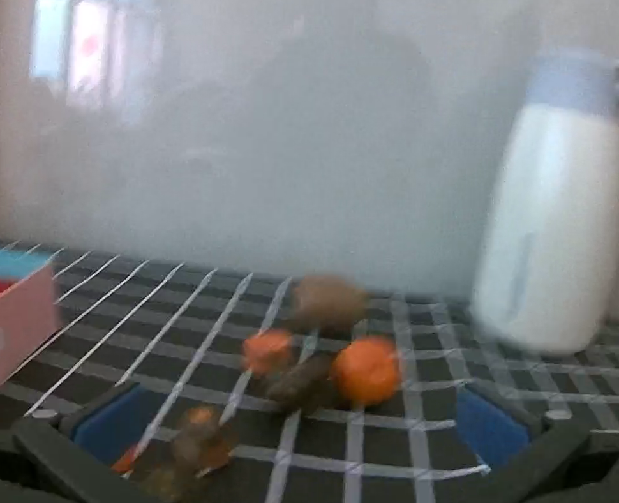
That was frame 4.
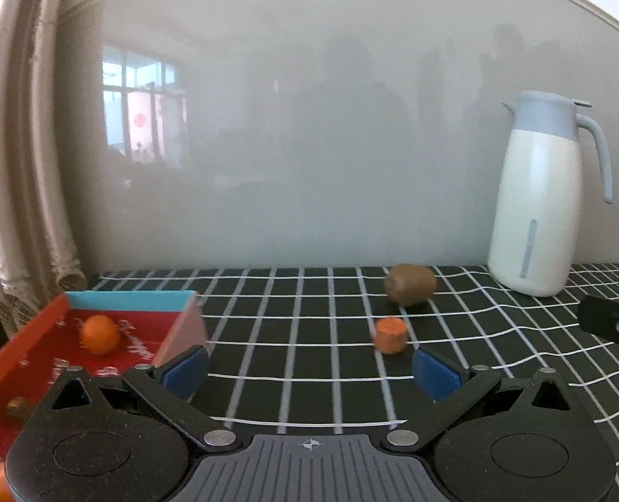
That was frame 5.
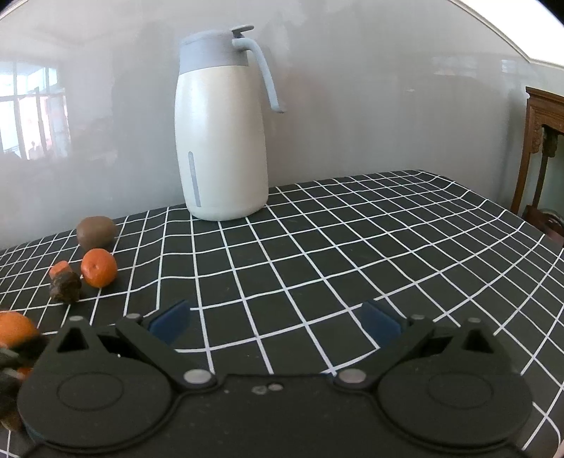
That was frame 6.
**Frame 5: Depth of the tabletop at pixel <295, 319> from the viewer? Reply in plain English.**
Roughly 31.9 cm.

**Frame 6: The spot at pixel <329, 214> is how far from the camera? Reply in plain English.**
36.7 cm or so.

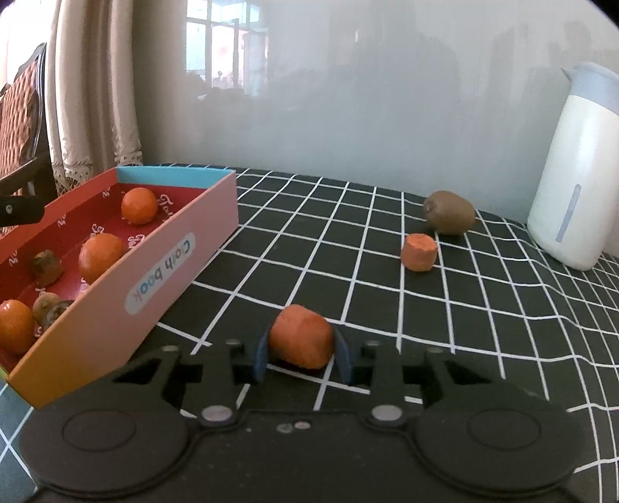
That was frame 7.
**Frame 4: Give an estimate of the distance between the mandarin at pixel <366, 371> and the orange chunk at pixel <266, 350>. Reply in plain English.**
Roughly 7.1 cm in a straight line.

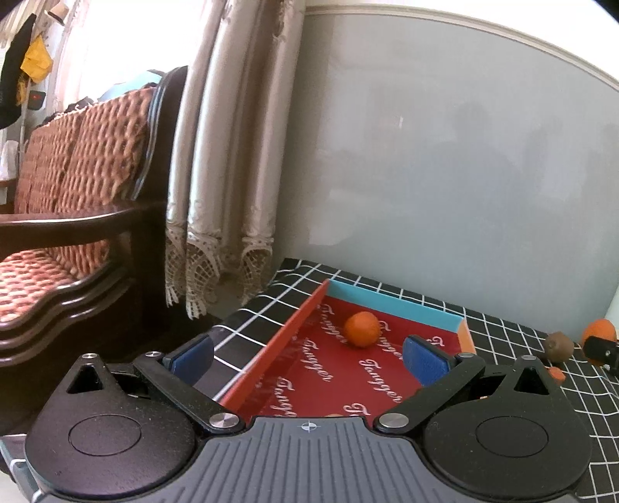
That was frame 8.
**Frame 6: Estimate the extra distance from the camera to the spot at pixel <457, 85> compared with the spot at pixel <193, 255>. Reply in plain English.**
My estimate is 20.8 cm.

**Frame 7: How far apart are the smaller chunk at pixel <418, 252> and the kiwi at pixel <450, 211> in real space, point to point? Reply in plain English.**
About 8.1 cm apart.

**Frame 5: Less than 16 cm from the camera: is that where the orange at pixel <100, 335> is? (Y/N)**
N

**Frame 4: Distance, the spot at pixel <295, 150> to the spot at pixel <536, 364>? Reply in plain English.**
My estimate is 31.6 cm.

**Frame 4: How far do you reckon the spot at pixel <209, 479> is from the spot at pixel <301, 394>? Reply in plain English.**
Around 7.6 cm.

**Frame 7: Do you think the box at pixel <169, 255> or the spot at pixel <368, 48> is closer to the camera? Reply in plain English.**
Closer: the box at pixel <169, 255>

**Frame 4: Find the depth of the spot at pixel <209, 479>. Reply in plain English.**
Roughly 22.1 cm from the viewpoint.

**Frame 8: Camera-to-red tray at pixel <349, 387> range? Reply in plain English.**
24.8 cm from the camera.

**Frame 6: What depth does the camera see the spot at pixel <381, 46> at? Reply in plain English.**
Roughly 41.2 cm.

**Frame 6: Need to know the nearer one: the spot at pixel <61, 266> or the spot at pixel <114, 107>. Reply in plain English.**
The spot at pixel <61, 266> sits closer.

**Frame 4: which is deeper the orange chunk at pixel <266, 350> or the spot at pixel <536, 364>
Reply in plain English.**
The spot at pixel <536, 364> is the more distant one.

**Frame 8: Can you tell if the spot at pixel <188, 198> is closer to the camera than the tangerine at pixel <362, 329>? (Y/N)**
N

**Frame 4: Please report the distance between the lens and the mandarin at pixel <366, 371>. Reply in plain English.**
Roughly 28.6 cm.

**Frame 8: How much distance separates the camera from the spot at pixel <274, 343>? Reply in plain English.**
That's 20.9 cm.

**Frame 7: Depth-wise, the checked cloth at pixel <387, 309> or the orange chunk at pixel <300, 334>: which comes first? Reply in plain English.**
It looks like the orange chunk is nearer.

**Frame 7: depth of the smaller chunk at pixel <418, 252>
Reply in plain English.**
22.5 cm, roughly.

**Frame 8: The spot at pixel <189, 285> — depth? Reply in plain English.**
Close to 50.5 cm.

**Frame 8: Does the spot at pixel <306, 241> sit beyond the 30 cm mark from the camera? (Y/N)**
Y

